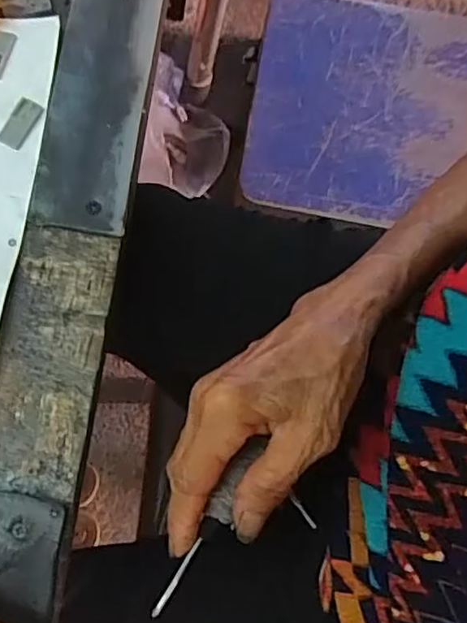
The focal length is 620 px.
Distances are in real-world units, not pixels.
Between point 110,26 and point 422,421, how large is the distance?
10.91 inches

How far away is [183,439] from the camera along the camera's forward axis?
0.280 m

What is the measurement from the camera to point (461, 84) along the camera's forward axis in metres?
1.129

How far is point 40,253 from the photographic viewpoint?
1.041 ft

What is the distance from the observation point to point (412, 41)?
1.134m

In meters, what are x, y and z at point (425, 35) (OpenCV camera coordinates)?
(0.295, -0.445, 1.146)

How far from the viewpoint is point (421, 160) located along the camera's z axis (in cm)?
105.4

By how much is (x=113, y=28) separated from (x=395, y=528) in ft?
1.020

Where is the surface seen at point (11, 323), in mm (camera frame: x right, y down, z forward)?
(-115, 7, 302)

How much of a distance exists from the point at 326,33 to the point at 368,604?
3.302 feet

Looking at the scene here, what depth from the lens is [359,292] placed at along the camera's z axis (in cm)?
29.9

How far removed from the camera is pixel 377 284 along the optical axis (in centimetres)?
30.2

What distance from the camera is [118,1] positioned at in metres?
0.377

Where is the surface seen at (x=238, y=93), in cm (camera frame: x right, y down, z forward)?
(-0.7, -37.4, 113.8)

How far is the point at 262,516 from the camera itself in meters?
0.275

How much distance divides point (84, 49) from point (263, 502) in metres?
0.271

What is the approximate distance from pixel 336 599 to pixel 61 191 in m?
0.262
